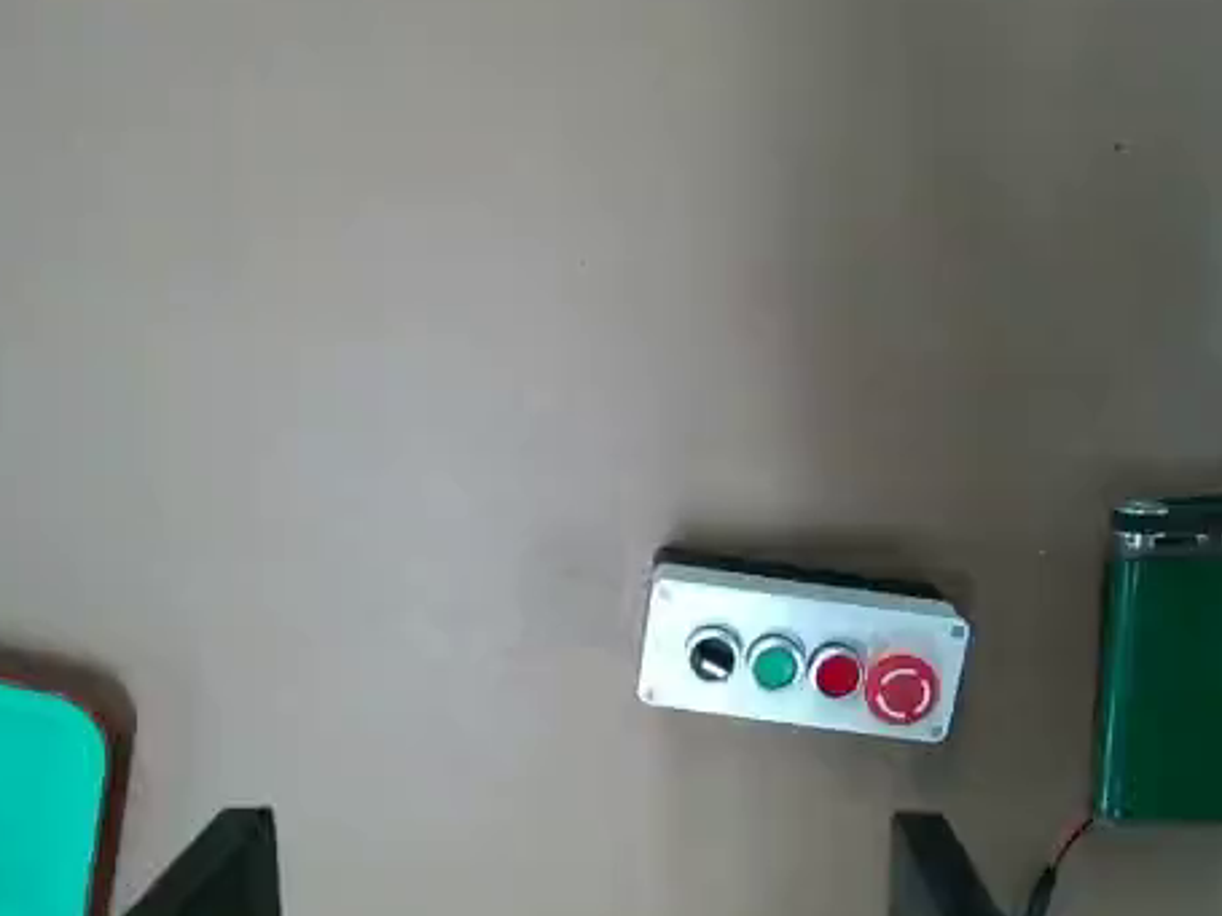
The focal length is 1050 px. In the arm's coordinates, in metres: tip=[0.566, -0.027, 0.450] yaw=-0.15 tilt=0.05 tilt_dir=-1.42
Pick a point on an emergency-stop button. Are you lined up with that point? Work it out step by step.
Emergency-stop button: at (901, 691)
Where the gripper would land: (633, 439)
Error right in the image ≈ 0.140 m
Error up in the image ≈ -0.121 m
Image right, in the arm's axes = (cos(yaw), sin(yaw)) = (cos(-0.15), sin(-0.15)) = (0.989, -0.149)
Image up, in the arm's axes = (-sin(yaw), cos(yaw)) = (0.149, 0.989)
Move = error right × image right + error up × image up = 0.140 × (0.989, -0.149) + (-0.121) × (0.149, 0.989) = (0.120, -0.141) m
Goal = tip + move = (0.566, -0.027) + (0.120, -0.141) = (0.686, -0.168) m
Distance to move = √(0.120² + (-0.141)²) = 0.185 m
Lined up (within 0.02 m)? 0.185 ≥ 0.02, so no
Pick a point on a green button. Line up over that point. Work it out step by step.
Green button: at (777, 664)
Where the gripper would land: (633, 439)
Error right in the image ≈ 0.076 m
Error up in the image ≈ -0.110 m
Image right, in the arm's axes = (cos(yaw), sin(yaw)) = (cos(-0.15), sin(-0.15)) = (0.989, -0.149)
Image up, in the arm's axes = (-sin(yaw), cos(yaw)) = (0.149, 0.989)
Move = error right × image right + error up × image up = 0.076 × (0.989, -0.149) + (-0.110) × (0.149, 0.989) = (0.059, -0.120) m
Goal = tip + move = (0.566, -0.027) + (0.059, -0.120) = (0.625, -0.147) m
Distance to move = √(0.059² + (-0.120)²) = 0.134 m
Lined up before the move (within 0.02 m)? 0.134 ≥ 0.02, so no
